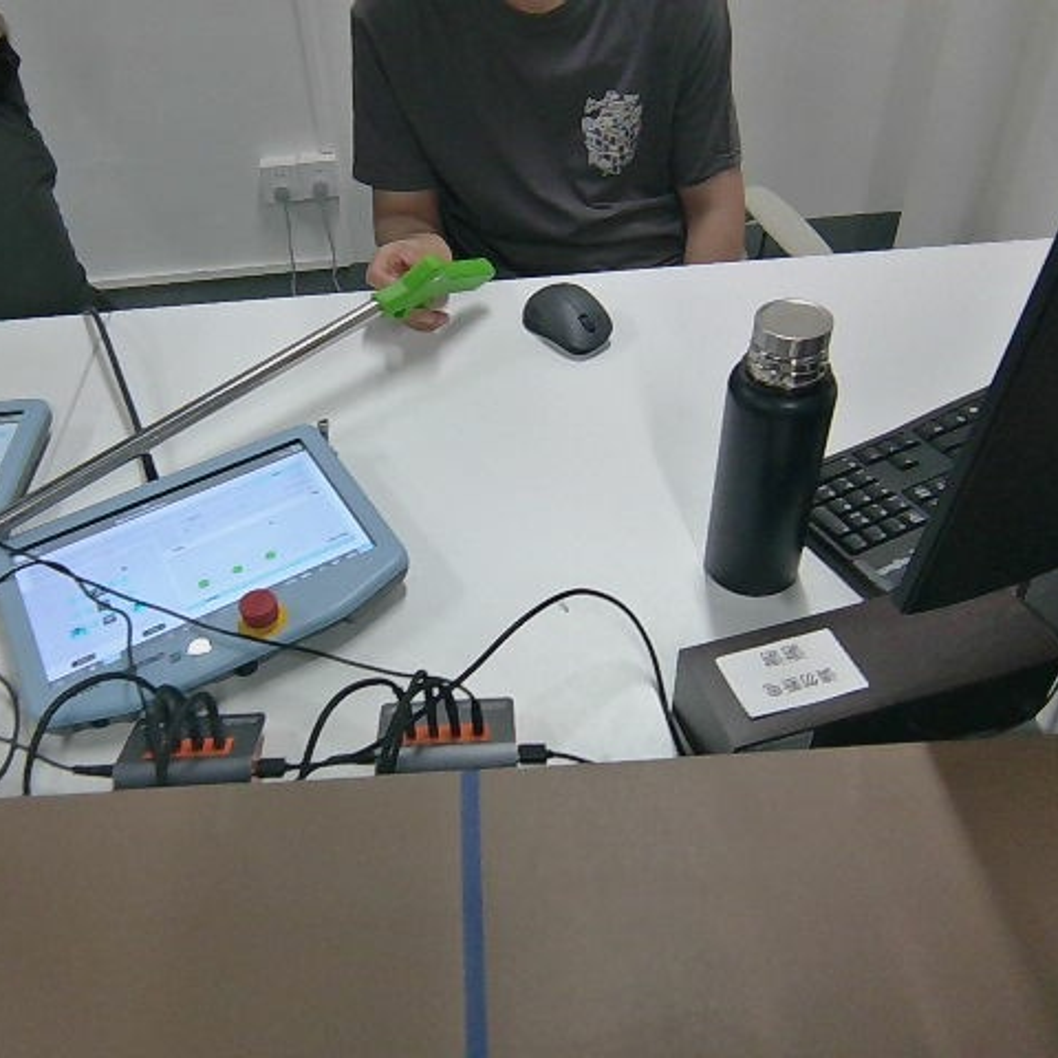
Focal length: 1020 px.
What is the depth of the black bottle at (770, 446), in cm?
68.7
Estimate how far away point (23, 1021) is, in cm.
48.2
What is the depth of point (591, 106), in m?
1.220
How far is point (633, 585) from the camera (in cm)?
79.0
